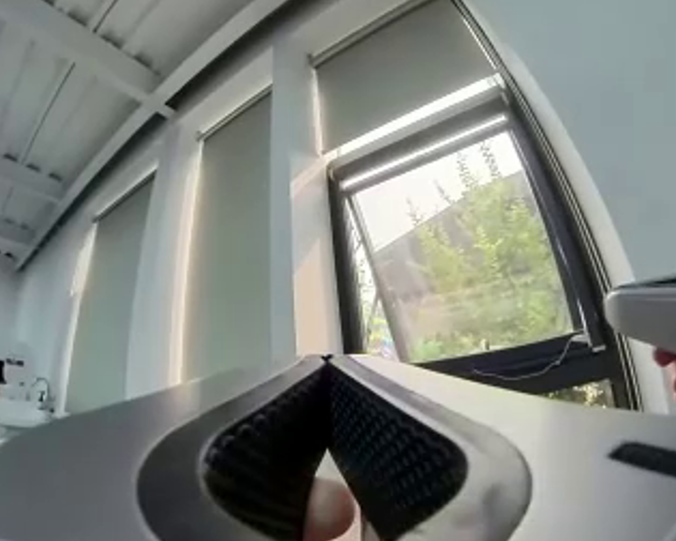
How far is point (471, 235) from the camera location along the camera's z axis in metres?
1.112

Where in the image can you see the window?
(479, 267)

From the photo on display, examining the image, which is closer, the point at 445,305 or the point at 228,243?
the point at 445,305

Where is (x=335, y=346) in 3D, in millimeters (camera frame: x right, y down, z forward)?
(-6, 229, 980)

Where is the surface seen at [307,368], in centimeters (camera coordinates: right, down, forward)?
(-1.0, 3.2, 10.7)

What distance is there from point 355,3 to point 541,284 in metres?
1.317

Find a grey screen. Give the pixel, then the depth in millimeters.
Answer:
(402,84), 1040 millimeters

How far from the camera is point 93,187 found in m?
2.447

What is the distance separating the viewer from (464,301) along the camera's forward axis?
113.4cm

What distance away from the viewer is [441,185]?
1161mm

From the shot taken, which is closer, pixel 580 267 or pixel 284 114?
pixel 580 267

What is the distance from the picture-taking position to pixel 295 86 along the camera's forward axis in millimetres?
1133

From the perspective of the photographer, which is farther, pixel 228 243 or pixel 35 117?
pixel 35 117

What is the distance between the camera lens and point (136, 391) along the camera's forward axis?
4.336ft

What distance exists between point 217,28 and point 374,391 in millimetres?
1795

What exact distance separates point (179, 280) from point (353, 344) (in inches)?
37.54

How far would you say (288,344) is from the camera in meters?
0.832

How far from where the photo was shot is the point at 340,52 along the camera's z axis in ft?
4.106

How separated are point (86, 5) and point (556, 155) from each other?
2207mm
